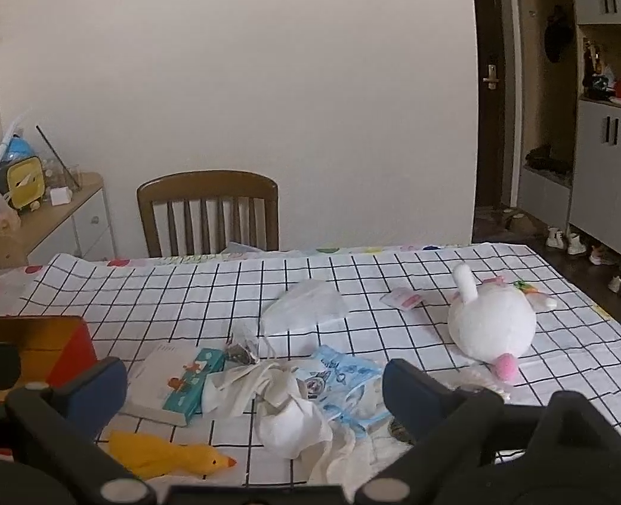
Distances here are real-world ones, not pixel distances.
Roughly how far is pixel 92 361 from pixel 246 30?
1.105 metres

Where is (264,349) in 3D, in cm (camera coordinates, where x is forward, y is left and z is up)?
(53.0, 5.5, -11.8)

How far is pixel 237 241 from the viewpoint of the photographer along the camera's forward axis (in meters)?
1.374

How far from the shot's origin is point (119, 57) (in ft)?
3.925

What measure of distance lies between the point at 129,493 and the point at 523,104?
135.02 inches

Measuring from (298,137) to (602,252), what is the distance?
2078 millimetres

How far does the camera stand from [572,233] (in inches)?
100.10

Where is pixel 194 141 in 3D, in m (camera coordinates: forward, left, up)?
(1.335, 0.358, 0.352)

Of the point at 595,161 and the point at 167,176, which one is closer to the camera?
the point at 167,176

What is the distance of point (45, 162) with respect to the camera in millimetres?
1183

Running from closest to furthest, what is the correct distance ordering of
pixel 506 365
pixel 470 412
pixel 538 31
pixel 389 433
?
pixel 470 412
pixel 389 433
pixel 506 365
pixel 538 31

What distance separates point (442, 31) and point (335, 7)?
0.367m

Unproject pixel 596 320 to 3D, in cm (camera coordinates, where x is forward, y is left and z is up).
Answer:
(54.0, -41.7, -9.4)

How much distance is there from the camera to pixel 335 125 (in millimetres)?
1379

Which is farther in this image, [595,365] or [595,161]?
[595,161]

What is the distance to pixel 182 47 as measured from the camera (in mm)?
1220

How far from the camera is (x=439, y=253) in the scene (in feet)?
2.524

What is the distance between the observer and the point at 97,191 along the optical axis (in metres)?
1.262

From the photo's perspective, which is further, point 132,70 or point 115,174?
point 115,174

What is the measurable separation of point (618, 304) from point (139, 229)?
7.530ft

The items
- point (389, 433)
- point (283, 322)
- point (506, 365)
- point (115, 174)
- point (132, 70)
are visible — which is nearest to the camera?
point (389, 433)

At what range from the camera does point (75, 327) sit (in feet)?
1.586

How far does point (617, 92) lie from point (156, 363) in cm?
265.7
